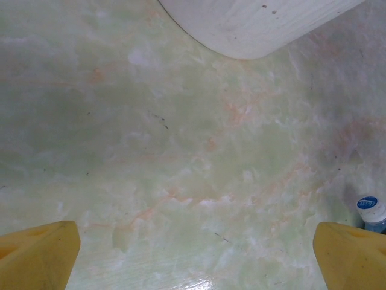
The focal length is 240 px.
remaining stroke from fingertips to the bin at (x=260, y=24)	18.0 centimetres.
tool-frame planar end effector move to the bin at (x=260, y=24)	Right by 5.8 centimetres, up by 6.3 centimetres.
